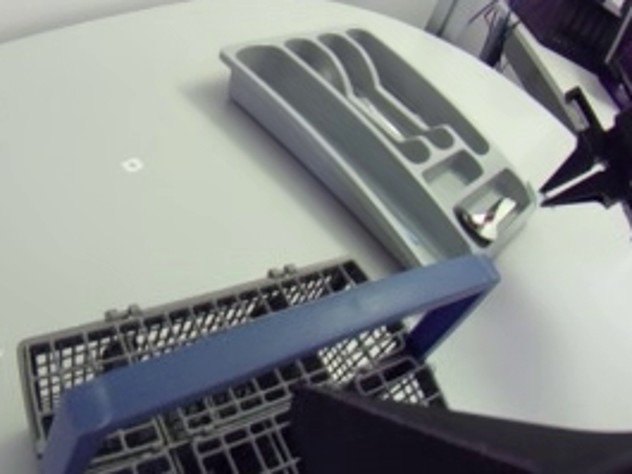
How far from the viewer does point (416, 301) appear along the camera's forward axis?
21.0 cm

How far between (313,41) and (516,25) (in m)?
0.963

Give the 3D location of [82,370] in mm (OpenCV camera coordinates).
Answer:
(-116, 69, 248)

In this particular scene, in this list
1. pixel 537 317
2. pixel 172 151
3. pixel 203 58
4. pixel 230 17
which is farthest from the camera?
pixel 230 17

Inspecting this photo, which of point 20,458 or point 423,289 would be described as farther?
point 20,458

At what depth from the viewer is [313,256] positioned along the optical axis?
508 mm

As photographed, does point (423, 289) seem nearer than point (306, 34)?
Yes

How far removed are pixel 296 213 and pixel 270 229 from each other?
4.1 centimetres

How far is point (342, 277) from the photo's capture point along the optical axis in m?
0.341

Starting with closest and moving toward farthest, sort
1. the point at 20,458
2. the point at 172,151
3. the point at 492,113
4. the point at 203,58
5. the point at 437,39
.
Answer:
the point at 20,458, the point at 172,151, the point at 203,58, the point at 492,113, the point at 437,39

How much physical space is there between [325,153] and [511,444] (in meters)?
0.489

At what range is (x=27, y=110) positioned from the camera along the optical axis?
490 millimetres

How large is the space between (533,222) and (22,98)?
2.149ft

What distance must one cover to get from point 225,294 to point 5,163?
0.292m

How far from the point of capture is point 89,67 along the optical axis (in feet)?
1.866

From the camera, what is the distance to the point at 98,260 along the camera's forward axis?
0.414 meters

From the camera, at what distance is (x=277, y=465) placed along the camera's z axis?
24.7 centimetres

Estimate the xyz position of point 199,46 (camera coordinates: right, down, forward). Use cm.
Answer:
(-14.3, -25.3, 67.4)

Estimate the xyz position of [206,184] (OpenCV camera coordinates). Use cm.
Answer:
(-10.5, -5.1, 51.5)

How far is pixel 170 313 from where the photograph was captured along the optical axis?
0.276 m

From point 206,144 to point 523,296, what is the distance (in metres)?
0.399

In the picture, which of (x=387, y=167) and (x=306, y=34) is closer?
(x=387, y=167)

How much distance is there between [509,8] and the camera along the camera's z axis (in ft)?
4.621
